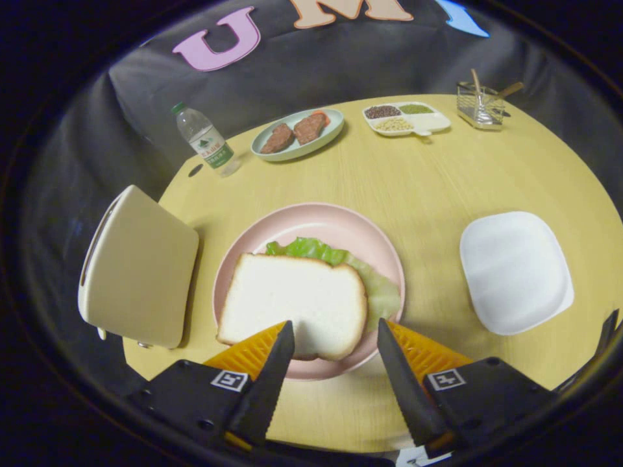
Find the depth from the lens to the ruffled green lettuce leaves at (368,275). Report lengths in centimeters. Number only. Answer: 19.3
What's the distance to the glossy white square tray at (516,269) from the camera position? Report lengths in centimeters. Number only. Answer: 13.9
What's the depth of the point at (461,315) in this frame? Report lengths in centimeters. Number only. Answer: 14.9
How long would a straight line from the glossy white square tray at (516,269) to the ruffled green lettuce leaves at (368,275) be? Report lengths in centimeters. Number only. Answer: 16.5
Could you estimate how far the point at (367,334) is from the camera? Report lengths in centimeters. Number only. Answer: 16.6
